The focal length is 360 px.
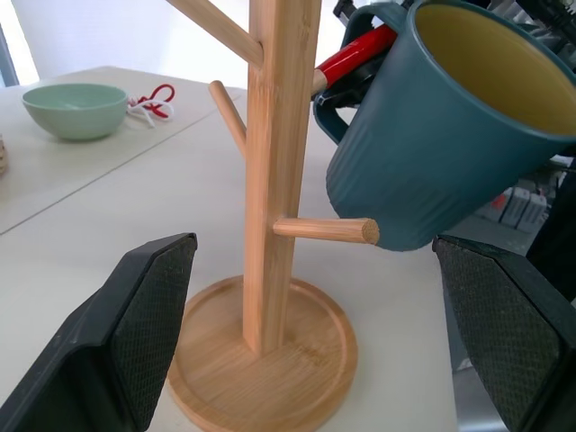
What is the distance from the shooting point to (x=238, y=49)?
127 mm

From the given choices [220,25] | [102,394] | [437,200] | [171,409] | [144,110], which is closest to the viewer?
[102,394]

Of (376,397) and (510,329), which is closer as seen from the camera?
(510,329)

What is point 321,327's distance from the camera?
0.815ft

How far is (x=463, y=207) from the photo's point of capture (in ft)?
0.513

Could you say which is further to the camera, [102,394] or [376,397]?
[376,397]

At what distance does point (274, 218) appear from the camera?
0.168 metres

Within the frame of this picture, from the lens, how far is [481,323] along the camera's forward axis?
79mm

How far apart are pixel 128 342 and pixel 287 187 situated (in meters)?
0.111

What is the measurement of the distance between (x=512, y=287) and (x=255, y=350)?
180 mm

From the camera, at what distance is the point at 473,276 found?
3.25 inches

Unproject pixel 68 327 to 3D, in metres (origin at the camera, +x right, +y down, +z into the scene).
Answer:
(-0.038, 0.019, 0.060)

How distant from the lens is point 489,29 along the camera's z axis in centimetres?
16.1

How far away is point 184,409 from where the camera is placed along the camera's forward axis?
19.4 centimetres

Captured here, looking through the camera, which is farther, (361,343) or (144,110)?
(144,110)

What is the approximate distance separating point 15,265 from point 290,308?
22.0 cm

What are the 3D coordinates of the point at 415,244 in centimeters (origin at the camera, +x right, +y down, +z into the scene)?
(6.7, 1.4, 18.6)

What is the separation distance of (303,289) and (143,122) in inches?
16.54

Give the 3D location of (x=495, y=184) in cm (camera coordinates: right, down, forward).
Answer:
(8.4, -1.3, 14.3)

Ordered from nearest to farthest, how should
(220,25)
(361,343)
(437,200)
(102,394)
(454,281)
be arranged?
(102,394) < (454,281) < (220,25) < (437,200) < (361,343)

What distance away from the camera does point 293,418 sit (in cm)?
19.4

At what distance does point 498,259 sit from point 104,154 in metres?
0.483

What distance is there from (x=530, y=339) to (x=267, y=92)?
112mm
